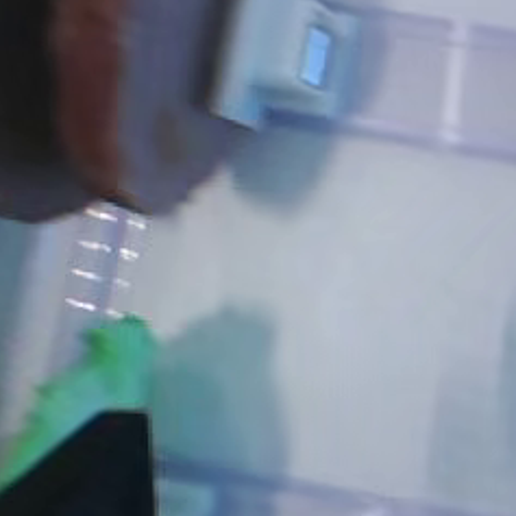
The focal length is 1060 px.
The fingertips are 5.9 inches off the table.
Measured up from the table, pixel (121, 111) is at 3.4 inches.
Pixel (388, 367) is 0.0 inches above the table.
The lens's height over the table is 10.6 inches.
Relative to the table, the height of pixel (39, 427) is 3.2 inches.
